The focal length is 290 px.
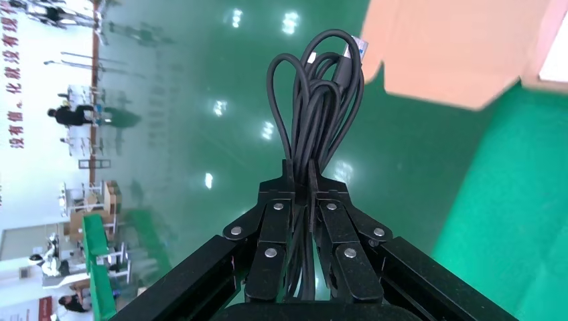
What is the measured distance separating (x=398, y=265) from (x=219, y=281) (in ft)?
0.190

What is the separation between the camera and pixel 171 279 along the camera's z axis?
83 mm

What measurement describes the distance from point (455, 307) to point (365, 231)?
0.115 ft

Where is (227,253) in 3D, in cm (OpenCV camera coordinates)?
(-1.7, 3.1, 9.4)

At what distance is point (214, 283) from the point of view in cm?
9.1

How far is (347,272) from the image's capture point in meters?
0.083

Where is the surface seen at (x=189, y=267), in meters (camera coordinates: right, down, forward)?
(-0.027, 0.033, 0.088)

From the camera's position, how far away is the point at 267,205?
0.120 meters

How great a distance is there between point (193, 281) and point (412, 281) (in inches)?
2.59

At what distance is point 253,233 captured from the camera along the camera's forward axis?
0.105 m

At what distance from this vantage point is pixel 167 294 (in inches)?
3.07

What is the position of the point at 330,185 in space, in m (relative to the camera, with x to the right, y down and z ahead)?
(0.024, 0.012, 0.137)

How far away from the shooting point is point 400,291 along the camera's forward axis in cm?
9.4

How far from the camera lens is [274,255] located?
0.091 meters

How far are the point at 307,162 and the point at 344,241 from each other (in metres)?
0.063

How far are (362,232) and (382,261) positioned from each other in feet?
0.038

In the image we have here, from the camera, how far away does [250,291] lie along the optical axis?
0.078 metres
